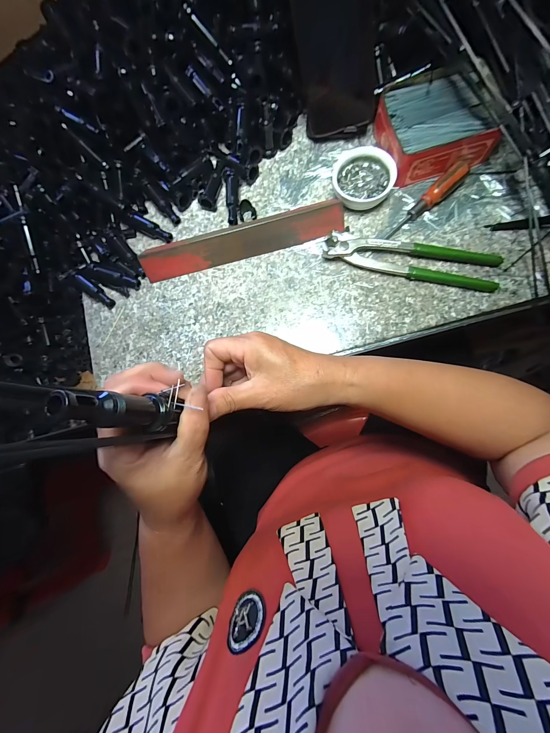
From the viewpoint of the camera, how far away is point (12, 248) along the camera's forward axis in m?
0.370

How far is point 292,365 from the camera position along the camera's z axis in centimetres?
22.3

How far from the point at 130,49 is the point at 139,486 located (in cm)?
49.7

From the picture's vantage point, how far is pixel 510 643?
14.3 centimetres

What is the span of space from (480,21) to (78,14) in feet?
1.635

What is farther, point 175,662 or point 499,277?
point 499,277

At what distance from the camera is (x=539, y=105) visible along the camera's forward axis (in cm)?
30.3

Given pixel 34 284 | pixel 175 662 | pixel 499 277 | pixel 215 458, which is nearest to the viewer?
pixel 175 662

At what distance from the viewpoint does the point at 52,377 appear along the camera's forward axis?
40.0 centimetres

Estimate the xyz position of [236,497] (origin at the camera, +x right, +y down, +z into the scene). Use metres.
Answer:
(-0.067, 0.225, 0.494)

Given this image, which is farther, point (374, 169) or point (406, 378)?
point (374, 169)

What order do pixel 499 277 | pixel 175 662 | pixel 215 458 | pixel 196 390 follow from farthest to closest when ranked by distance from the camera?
pixel 215 458, pixel 499 277, pixel 175 662, pixel 196 390

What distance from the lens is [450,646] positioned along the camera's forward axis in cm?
14.5

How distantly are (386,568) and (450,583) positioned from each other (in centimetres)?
4.1

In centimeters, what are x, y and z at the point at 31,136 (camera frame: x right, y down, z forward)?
(-31.2, -29.5, 36.8)

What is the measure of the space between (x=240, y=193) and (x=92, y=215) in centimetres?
20.3

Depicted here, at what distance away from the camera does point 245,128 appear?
364mm

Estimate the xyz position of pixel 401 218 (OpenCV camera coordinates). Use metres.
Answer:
(0.156, -0.183, 0.355)

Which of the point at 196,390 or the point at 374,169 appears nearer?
the point at 196,390

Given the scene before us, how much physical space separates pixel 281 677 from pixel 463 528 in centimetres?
15.1

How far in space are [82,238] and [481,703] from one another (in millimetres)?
549

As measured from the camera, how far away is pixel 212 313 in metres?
0.367

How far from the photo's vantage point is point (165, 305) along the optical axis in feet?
1.239
